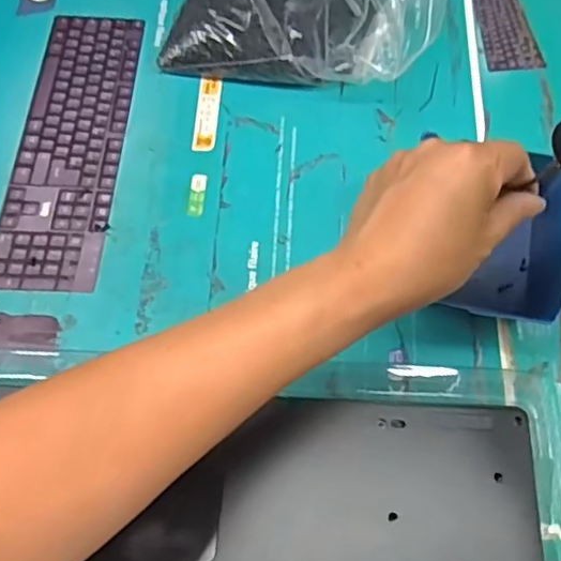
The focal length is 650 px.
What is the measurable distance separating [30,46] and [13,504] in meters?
0.423

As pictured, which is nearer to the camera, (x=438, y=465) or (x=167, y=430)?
(x=167, y=430)

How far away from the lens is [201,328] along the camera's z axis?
27.8 cm

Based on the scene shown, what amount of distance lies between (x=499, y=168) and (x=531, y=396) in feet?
0.564

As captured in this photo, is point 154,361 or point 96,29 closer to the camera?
point 154,361

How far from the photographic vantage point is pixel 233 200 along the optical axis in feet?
1.561

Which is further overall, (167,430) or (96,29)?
(96,29)

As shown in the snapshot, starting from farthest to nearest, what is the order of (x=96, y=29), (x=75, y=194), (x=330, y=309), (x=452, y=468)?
(x=96, y=29) → (x=75, y=194) → (x=452, y=468) → (x=330, y=309)

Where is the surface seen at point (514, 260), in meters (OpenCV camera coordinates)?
(0.164, -0.014, 0.441)

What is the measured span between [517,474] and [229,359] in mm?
183

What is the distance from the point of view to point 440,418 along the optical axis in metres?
0.358

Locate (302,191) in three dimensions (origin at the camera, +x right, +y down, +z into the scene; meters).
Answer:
(0.017, -0.066, 0.479)

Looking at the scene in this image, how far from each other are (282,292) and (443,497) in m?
0.146

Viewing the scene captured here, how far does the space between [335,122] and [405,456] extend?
10.76 inches

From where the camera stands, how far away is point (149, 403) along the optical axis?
0.833 ft

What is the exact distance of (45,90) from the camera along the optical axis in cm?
51.9

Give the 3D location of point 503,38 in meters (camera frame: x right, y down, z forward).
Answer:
(0.192, -0.208, 0.545)

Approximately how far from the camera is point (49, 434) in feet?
0.791

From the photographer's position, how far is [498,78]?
1.717 ft

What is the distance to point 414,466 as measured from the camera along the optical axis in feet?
1.125

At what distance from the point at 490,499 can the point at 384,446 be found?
0.204ft

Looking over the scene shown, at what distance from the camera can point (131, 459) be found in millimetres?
249

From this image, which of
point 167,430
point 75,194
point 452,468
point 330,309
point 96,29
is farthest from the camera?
point 96,29
